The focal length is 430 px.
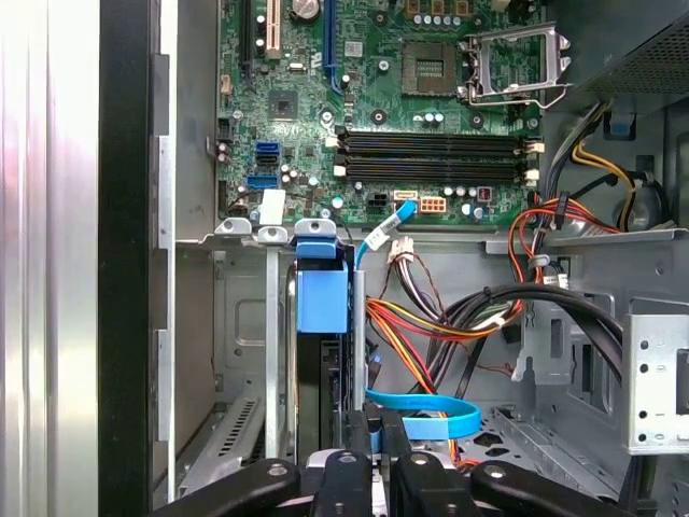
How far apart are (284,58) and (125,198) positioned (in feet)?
0.676

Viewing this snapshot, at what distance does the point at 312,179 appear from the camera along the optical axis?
0.312 m

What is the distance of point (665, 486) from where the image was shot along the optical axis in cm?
19.8

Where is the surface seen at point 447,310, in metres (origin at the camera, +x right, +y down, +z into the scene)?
(0.071, 0.032, 0.293)

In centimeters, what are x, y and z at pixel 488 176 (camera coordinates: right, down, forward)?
(10.8, -6.6, 31.8)

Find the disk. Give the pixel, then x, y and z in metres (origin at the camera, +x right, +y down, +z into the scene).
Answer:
[321, 377], at (-0.010, 0.049, 0.185)

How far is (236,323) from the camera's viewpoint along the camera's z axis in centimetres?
33.1

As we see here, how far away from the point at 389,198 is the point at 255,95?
0.125 m

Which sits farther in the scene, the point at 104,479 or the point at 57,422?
the point at 57,422

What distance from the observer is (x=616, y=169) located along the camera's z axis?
276mm

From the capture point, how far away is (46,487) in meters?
0.331

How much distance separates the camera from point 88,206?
1.080 feet

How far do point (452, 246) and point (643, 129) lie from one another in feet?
0.601

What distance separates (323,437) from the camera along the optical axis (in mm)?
185

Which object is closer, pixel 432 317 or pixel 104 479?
pixel 104 479

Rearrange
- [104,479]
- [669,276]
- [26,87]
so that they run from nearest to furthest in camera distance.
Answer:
[104,479]
[669,276]
[26,87]

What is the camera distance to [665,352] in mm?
181

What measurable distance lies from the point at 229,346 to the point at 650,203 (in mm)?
351
